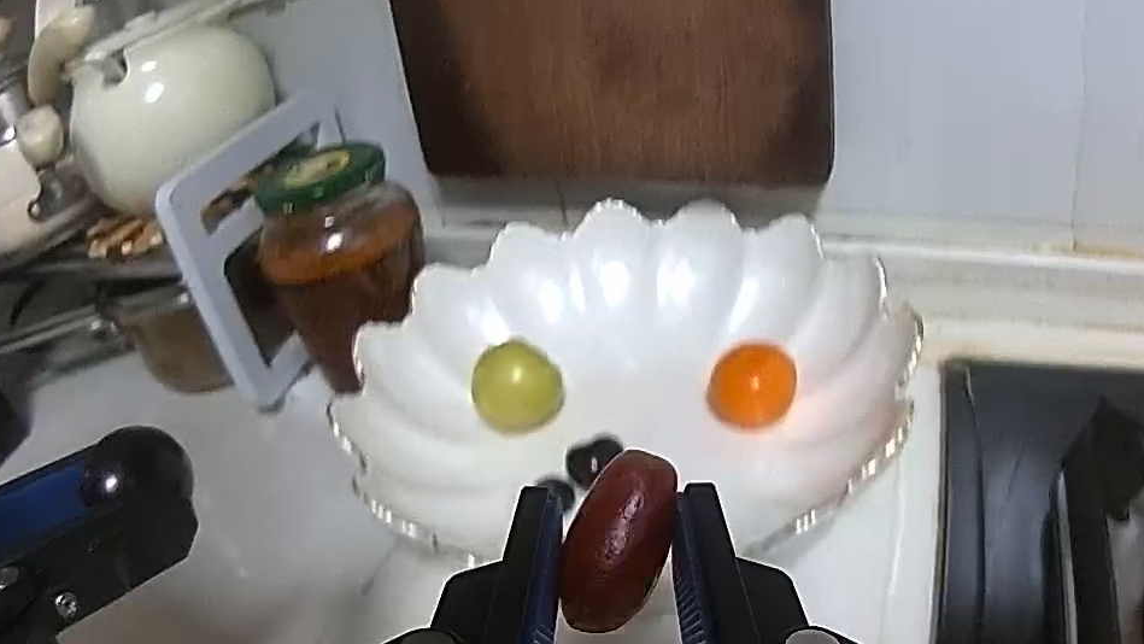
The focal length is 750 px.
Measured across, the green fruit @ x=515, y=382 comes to 4.8 cm.
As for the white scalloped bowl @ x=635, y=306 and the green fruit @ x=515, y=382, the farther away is the white scalloped bowl.
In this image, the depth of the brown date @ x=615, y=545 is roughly 11.2 cm.
